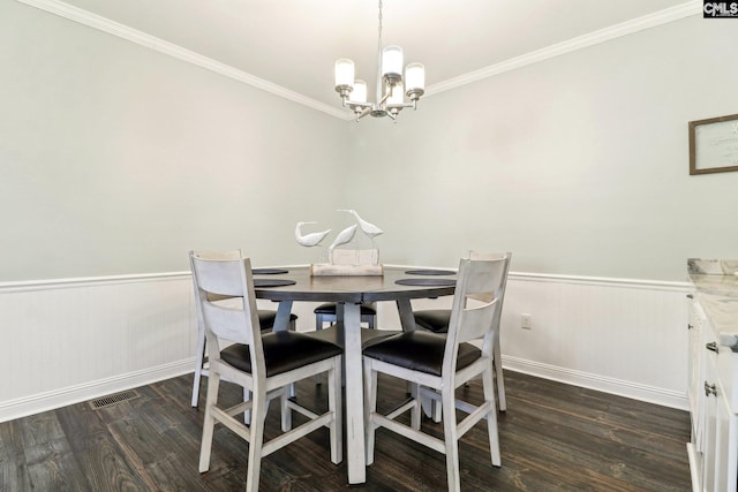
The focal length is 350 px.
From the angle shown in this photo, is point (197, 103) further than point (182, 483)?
Yes

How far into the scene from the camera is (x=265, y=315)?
2.30 meters

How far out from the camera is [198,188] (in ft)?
9.19

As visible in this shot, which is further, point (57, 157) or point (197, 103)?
point (197, 103)

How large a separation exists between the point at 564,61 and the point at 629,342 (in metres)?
2.06

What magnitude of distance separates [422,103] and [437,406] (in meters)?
2.69

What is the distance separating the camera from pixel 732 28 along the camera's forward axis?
2.02m

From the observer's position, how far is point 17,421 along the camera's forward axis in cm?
195

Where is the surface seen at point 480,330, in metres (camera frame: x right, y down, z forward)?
(0.47, 0.36, 1.46)

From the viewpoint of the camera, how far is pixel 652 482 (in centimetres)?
146

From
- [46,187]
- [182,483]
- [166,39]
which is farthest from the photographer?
[166,39]

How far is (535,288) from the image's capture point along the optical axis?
2.68 meters

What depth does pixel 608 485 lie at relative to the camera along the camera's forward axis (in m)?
1.44

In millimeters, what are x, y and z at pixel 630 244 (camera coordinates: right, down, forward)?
(1747, -8, 2309)

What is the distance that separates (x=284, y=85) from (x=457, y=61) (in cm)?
160

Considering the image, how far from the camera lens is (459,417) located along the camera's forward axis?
6.59 ft

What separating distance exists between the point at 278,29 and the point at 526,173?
2126mm

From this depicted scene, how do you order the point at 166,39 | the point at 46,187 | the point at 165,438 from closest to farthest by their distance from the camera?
the point at 165,438 < the point at 46,187 < the point at 166,39

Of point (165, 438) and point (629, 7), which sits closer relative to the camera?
point (165, 438)

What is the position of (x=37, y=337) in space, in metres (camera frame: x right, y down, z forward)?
(-2.00, 0.55, 2.08)

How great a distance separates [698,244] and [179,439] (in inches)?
124

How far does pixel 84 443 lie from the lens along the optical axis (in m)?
1.73

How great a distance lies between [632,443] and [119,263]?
3.26 m
